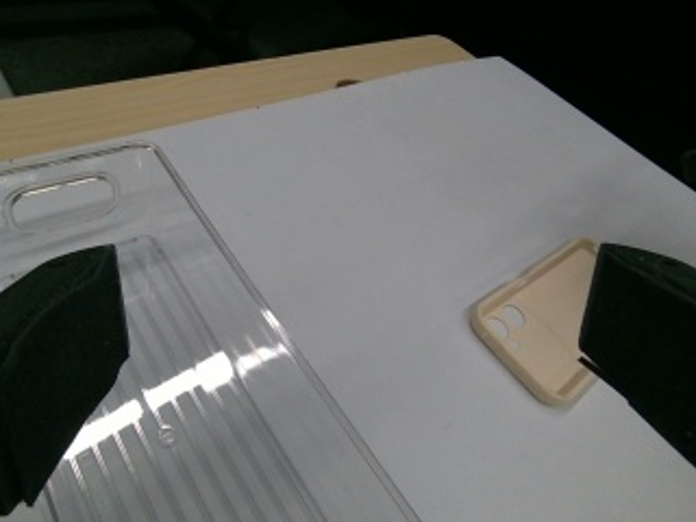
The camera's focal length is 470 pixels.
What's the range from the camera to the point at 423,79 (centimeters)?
54.1
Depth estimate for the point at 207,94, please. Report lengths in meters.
0.444
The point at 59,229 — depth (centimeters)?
28.1
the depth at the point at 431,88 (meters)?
0.531
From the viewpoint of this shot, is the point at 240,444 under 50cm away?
Yes
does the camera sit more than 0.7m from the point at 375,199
No
